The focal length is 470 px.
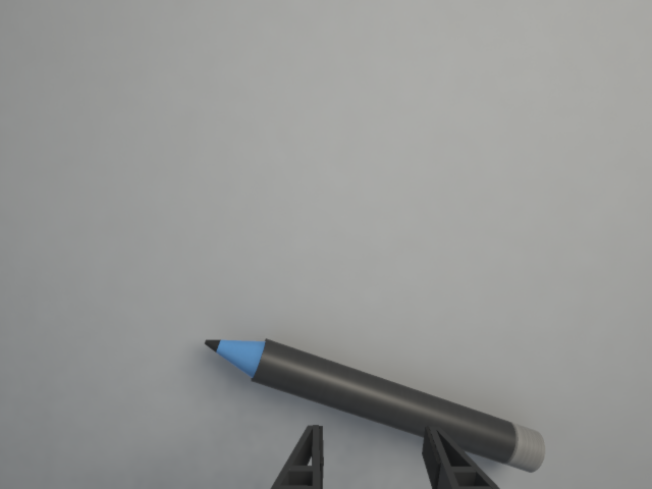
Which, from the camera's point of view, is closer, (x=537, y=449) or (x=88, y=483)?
(x=537, y=449)

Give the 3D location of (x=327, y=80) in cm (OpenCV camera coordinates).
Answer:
(0.1, -5.3, 15.3)

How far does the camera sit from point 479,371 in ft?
0.619

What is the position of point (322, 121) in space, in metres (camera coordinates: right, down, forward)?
(-0.001, -0.041, 0.157)

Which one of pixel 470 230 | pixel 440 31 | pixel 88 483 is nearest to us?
pixel 440 31

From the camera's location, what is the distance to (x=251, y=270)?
0.572ft

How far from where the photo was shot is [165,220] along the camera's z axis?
168 mm

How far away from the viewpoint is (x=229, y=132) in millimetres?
159

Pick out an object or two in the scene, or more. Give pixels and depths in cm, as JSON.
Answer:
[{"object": "marker", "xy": [382, 400], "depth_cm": 17.5}]

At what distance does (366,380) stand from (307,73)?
11.1 centimetres

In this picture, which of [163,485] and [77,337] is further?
[163,485]

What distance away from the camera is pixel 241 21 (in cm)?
14.8

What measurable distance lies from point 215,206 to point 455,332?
4.05 inches

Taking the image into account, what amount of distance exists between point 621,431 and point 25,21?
269 millimetres

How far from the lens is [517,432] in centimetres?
18.5

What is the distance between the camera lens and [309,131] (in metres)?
0.159

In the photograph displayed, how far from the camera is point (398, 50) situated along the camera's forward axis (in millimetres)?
151

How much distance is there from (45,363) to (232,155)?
0.114 m
